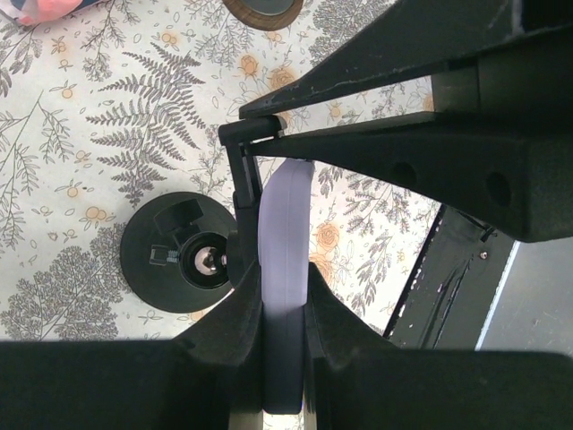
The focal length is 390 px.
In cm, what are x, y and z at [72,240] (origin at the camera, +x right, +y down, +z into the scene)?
(-18.8, 2.2, 33.6)

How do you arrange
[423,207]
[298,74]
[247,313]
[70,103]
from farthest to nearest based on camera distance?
[423,207], [298,74], [70,103], [247,313]

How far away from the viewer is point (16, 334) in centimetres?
31.7

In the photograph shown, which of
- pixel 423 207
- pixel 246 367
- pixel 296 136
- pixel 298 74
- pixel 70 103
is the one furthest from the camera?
pixel 423 207

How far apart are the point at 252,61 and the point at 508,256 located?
0.406 metres

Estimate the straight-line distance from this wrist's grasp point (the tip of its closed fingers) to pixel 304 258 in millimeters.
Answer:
51

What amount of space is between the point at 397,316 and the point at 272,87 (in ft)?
0.960

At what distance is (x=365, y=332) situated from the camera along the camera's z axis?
0.081 metres

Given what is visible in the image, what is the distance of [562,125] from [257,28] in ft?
1.267

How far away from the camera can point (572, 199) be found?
2.86 inches

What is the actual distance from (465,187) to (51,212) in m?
0.345

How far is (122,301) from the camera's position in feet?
1.136

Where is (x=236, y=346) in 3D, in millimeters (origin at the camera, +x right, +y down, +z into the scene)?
(-9, 25, 72)

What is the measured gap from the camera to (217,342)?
0.074 m

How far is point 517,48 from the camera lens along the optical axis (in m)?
0.087

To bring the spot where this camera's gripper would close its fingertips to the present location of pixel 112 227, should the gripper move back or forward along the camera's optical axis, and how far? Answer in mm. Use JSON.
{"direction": "forward", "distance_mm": 199}

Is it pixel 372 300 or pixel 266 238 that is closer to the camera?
pixel 266 238

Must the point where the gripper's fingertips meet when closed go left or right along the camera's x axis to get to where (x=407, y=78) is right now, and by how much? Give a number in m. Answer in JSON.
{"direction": "right", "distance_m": 0.033}

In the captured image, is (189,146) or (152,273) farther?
(189,146)

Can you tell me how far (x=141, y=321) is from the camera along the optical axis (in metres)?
0.350

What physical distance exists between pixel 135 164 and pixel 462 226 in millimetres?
385

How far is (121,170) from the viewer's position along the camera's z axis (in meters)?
0.354

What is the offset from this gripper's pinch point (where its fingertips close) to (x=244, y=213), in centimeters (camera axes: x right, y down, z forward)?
(-1.6, -2.1, 1.0)

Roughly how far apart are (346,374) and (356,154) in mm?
90

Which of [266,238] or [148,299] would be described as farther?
[148,299]

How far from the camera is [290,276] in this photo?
3.91 inches

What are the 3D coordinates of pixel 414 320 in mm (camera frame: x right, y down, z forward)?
(150, 124, 448)
